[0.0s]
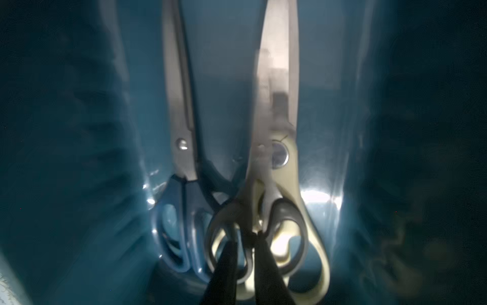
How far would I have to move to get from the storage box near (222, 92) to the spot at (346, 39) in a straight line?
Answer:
Just about 6.4 cm.
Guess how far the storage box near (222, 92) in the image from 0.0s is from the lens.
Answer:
Roughly 9.6 cm from the viewpoint.
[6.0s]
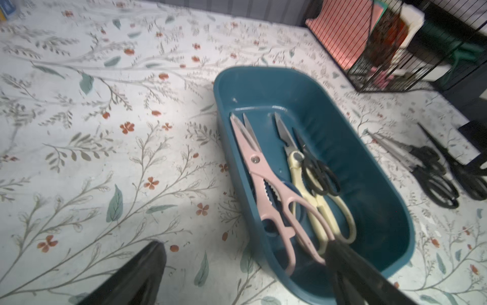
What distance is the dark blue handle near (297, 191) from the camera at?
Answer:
Its depth is about 20.9 cm.
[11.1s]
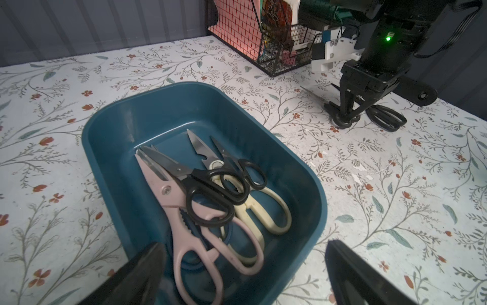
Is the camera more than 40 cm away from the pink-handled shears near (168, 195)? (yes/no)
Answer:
no
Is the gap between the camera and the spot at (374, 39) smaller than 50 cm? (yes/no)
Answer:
yes
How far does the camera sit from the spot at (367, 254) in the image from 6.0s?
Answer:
I'd estimate 18.1 cm.
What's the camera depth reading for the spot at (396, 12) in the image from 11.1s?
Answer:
About 20.8 cm.
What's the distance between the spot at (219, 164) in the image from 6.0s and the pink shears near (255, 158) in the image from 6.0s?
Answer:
Looks like 4.5 cm.
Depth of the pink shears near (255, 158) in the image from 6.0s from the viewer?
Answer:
Roughly 21.8 cm.
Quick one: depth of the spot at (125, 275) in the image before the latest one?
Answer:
Somewhere near 6.8 cm.
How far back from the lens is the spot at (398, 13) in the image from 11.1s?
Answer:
I'd estimate 20.7 cm.
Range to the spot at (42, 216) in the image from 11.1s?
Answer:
Somewhere near 18.0 cm.
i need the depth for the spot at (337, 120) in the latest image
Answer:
It's about 32.6 cm away.
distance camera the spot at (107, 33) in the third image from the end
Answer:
Its depth is about 9.2 cm.
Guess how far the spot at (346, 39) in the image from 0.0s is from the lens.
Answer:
I'd estimate 7.8 cm.
